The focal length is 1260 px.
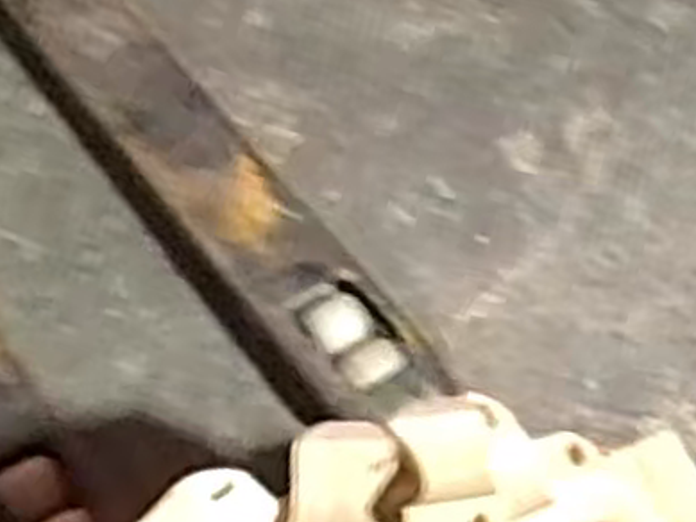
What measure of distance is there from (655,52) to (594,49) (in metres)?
0.09

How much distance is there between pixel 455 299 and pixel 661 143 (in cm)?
36.5

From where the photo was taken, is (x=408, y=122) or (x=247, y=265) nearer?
(x=247, y=265)

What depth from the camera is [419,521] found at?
3.056 feet

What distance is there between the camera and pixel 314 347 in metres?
1.47

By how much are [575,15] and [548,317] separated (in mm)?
466

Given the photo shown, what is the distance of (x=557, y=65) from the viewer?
67.99 inches

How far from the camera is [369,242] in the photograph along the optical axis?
1581 mm

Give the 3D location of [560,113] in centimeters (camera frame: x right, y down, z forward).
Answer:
(28.9, -20.0, 169.4)

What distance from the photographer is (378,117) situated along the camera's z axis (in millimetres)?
1708

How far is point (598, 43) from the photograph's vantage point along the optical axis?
172.8cm

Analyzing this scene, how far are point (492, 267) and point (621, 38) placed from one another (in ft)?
1.32

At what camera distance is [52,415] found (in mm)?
1419

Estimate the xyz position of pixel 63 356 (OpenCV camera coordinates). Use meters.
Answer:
(-0.327, 0.114, 1.531)

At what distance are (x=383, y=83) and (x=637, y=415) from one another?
0.58 meters

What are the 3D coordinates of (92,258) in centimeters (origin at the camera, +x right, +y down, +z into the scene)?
(-30.9, -0.1, 161.3)

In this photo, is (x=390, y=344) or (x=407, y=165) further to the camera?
(x=407, y=165)

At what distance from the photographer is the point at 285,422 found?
1462 mm

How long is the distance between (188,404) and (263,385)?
3.69 inches

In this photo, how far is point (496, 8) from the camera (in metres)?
1.78
